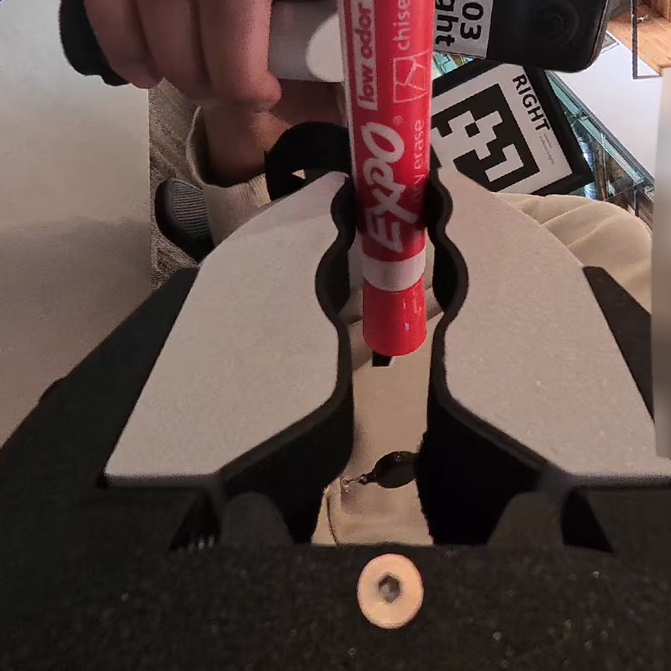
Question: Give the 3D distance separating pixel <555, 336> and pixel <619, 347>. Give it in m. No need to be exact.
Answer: 0.01 m

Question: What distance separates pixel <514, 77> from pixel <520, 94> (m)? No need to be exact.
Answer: 0.03 m

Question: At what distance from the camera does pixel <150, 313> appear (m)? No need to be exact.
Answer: 0.09 m

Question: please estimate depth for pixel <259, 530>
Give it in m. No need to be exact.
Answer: 0.06 m

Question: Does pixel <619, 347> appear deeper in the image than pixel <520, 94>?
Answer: no

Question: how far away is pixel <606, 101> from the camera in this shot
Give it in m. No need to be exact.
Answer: 3.91 m

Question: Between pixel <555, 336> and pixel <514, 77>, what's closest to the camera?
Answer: pixel <555, 336>

